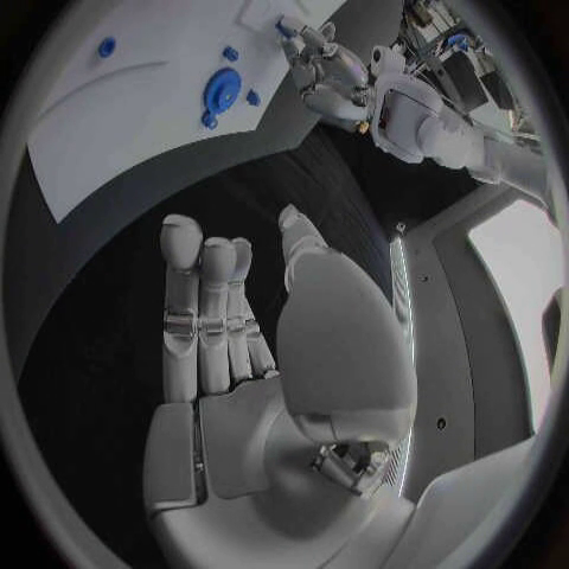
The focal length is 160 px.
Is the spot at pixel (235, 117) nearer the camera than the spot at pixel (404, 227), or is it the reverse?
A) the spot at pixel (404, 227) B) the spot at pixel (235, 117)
B
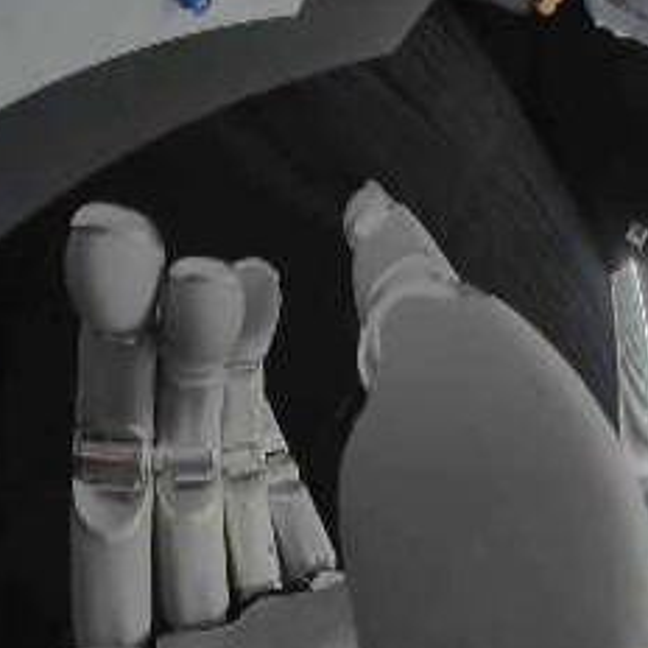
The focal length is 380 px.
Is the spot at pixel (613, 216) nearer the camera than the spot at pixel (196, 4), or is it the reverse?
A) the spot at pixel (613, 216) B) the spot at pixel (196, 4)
B
